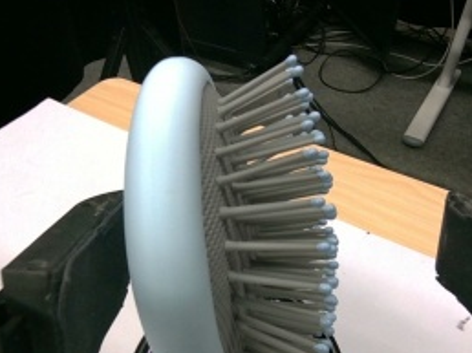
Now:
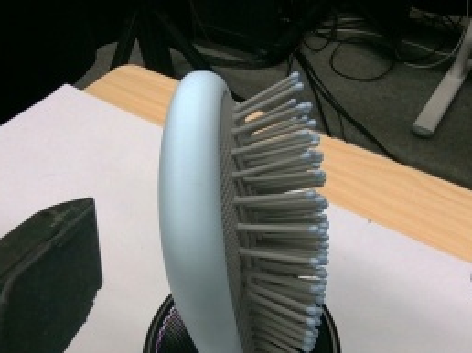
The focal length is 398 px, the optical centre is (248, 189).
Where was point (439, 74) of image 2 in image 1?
[428, 84]
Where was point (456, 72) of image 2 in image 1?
[444, 82]
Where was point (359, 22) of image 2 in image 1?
[347, 35]
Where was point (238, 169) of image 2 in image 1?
[225, 172]
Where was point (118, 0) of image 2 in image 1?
[105, 17]
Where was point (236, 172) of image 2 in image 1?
[223, 177]
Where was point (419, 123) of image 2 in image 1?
[410, 133]
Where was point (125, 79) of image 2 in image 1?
[111, 92]
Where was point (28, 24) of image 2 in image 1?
[13, 42]
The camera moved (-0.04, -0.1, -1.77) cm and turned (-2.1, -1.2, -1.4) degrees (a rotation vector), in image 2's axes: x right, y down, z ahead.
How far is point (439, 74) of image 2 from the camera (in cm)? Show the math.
In image 1: (428, 84)
Lens distortion: small
With the camera's turn undone = (428, 84) rotated by (2.1, 1.2, 1.4) degrees = (443, 72)
Disparity in x = 443 − 439 = 4 px, too small to triangulate
Depth ≈ 153.6 cm
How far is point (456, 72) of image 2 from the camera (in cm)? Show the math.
In image 1: (444, 82)
Lens distortion: small
With the camera's turn undone = (444, 82) rotated by (2.1, 1.2, 1.4) degrees = (459, 70)
Disparity in x = 459 − 456 = 3 px, too small to triangulate
Depth ≈ 144.6 cm
